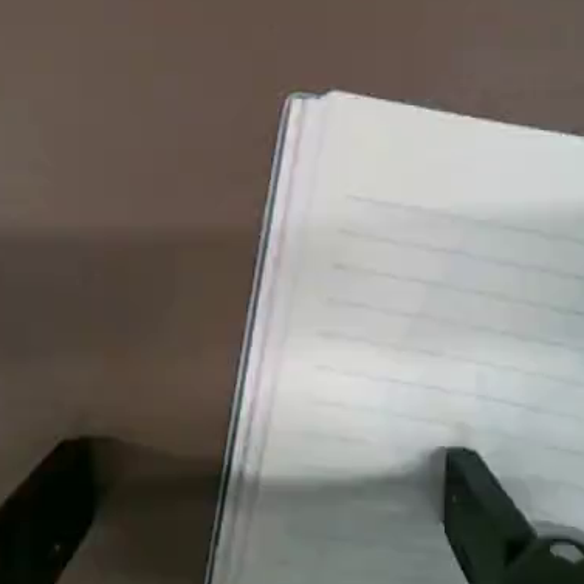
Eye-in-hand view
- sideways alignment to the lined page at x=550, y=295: 0.064 metres right
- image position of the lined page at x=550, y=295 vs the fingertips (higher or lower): higher
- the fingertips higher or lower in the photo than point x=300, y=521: higher
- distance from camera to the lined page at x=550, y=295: 0.135 metres
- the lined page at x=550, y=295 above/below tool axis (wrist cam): 0.044 metres up
